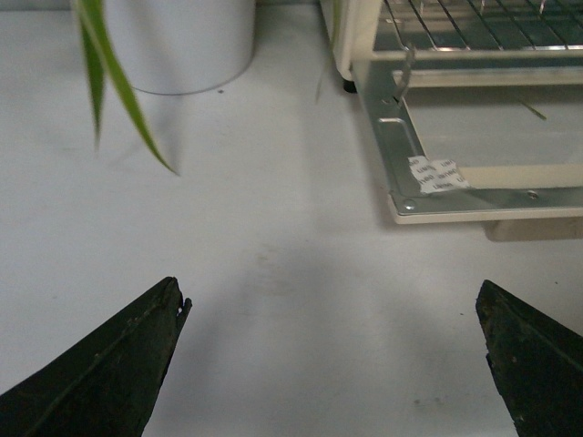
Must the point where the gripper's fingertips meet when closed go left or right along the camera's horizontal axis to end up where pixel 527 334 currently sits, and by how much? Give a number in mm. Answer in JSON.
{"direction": "right", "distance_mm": 42}

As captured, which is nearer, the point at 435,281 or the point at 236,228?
the point at 435,281

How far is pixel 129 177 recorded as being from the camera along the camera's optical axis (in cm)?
26.5

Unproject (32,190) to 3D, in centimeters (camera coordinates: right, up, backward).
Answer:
(-18.5, 2.4, -25.7)

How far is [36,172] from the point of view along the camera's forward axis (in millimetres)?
269

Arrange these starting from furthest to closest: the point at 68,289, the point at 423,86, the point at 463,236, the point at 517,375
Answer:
1. the point at 423,86
2. the point at 463,236
3. the point at 68,289
4. the point at 517,375

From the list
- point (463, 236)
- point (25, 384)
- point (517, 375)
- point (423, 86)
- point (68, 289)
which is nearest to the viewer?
point (25, 384)

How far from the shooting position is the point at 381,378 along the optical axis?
18.1 centimetres

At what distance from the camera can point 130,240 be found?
231mm

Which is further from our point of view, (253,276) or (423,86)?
(423,86)

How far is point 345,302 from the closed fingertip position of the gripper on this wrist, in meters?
0.109

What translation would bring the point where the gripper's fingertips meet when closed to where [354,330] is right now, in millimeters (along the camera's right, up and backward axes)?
(24, -39, -94)

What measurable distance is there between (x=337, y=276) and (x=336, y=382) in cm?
6.0

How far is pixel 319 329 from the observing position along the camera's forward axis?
196mm

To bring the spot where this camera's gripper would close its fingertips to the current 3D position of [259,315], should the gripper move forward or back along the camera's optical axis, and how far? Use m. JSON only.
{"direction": "forward", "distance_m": 0.099}

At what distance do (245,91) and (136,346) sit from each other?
30.0cm

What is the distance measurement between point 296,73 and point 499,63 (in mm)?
176

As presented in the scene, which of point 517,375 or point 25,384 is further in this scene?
point 517,375

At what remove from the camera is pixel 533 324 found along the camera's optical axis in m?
0.079

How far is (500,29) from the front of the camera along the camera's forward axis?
28.4 centimetres

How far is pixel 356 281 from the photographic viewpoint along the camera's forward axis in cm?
21.4

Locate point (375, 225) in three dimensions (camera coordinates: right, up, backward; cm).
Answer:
(5.6, -0.1, -23.9)

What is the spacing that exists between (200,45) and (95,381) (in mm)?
293

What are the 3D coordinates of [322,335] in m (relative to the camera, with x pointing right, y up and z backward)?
(0.016, -0.060, -0.194)

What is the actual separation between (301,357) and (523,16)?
1.047 feet

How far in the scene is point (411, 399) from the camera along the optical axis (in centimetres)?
17.5

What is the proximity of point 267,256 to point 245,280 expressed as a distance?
0.069ft
